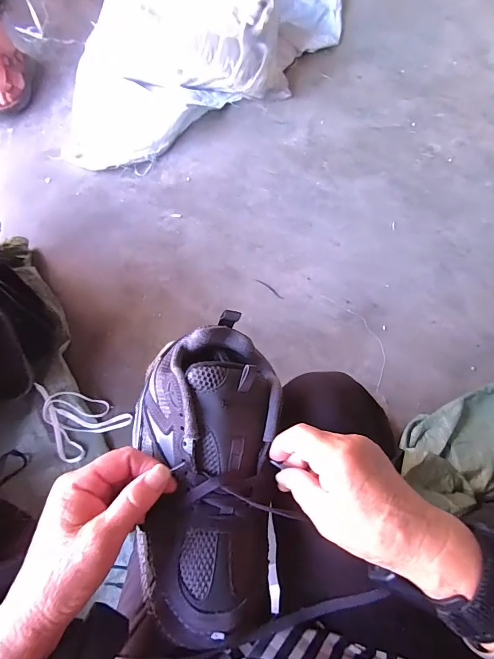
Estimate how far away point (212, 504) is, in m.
0.264
